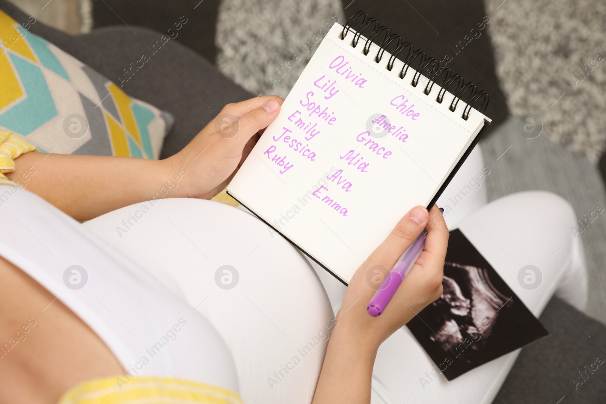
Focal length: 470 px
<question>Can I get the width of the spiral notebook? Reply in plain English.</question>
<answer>From the image, the width of the spiral notebook is estimated at 6.1 in.</answer>
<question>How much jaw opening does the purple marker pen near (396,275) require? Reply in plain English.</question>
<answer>In reality, the purple marker pen near (396,275) is 0.5 in wide.</answer>
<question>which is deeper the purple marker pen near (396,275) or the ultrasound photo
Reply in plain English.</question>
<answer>Between the purple marker pen near (396,275) and the ultrasound photo, the more distant from the lens is the ultrasound photo.</answer>
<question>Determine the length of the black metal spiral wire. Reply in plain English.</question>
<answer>The actual length of the black metal spiral wire is close to 5.4 in.</answer>
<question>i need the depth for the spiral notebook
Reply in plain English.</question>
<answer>The camera is separated from the spiral notebook by 15.6 in.</answer>
